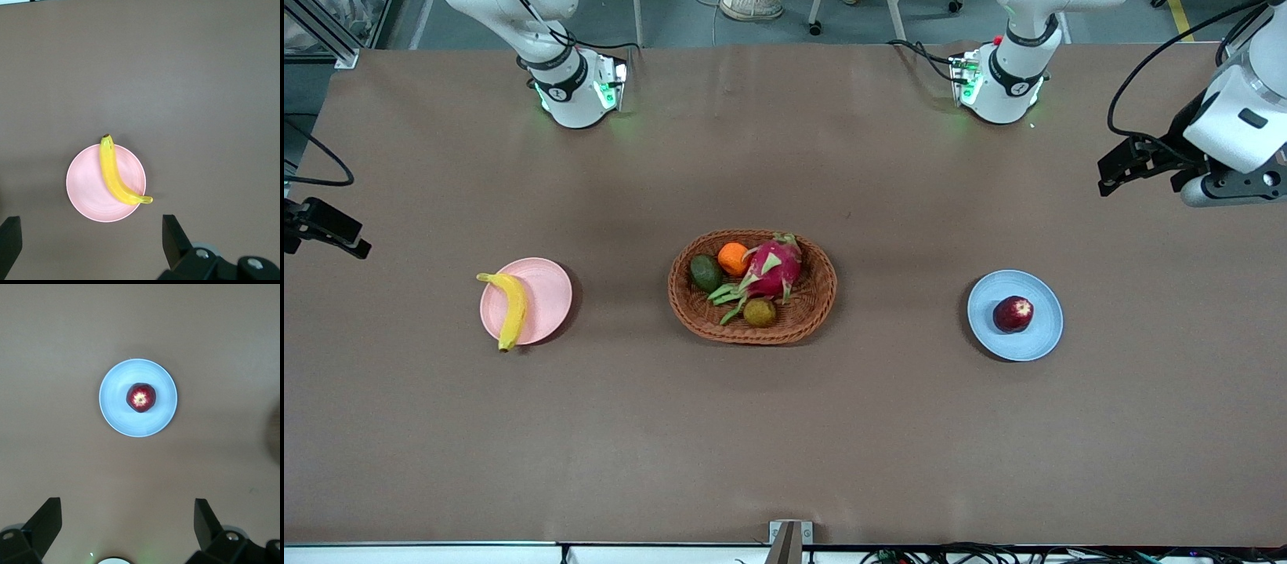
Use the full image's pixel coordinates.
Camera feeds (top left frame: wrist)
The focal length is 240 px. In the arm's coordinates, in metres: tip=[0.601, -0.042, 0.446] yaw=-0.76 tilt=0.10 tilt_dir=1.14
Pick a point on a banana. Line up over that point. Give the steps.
Banana: at (115, 178)
Spot straight below the gripper: (107, 153)
Error right in the picture ≈ 0.018 m
Error up in the picture ≈ -0.062 m
Picture right, in the arm's axes = (cos(yaw), sin(yaw)) = (cos(-0.76), sin(-0.76)) = (0.725, -0.689)
Picture up, in the arm's axes = (-sin(yaw), cos(yaw)) = (0.689, 0.725)
Move = error right * picture right + error up * picture up = 0.018 * (0.725, -0.689) + (-0.062) * (0.689, 0.725) = (-0.030, -0.057) m
Target = tip + move = (0.601, -0.042) + (-0.030, -0.057) = (0.571, -0.099) m
Distance to move = sqrt((-0.030)^2 + (-0.057)^2) = 0.064 m
Lined up to begin with (within 0.02 m)? 0.064 >= 0.02, so no
